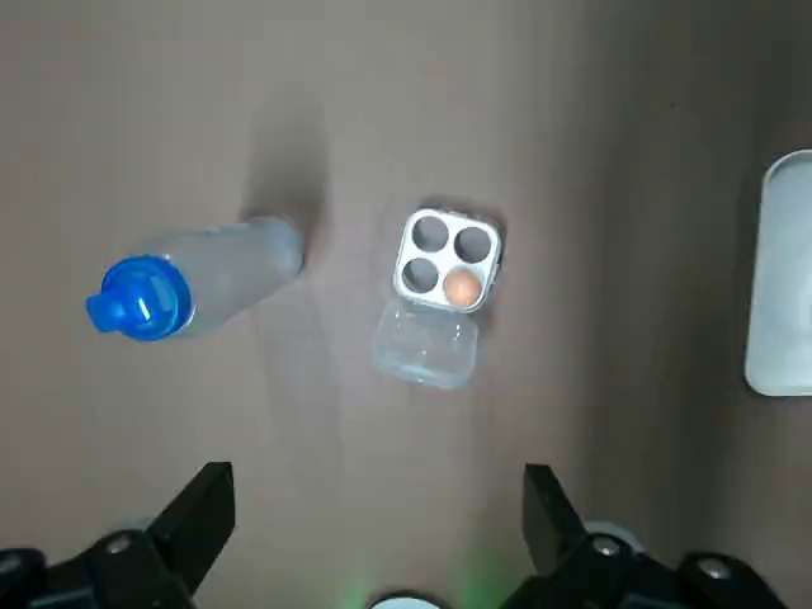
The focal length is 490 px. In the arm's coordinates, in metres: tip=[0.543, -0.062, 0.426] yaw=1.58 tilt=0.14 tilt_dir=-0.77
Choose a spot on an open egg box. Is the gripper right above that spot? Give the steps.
Open egg box: at (444, 261)
Where the gripper would land: (441, 277)
Gap right in the picture ~ 0.004 m
Gap up in the picture ~ 0.017 m
Picture right, in the arm's axes = (cos(yaw), sin(yaw)) = (cos(1.58), sin(1.58)) = (-0.009, 1.000)
Picture up, in the arm's axes = (-sin(yaw), cos(yaw)) = (-1.000, -0.009)
Move = gap right * picture right + gap up * picture up = 0.004 * (-0.009, 1.000) + 0.017 * (-1.000, -0.009) = (-0.017, 0.004) m
Target = tip + move = (0.543, -0.062) + (-0.017, 0.004) = (0.526, -0.058) m
Distance to move = sqrt((-0.017)**2 + 0.004**2) = 0.017 m
Lined up (within 0.02 m)? 0.017 < 0.02, so yes
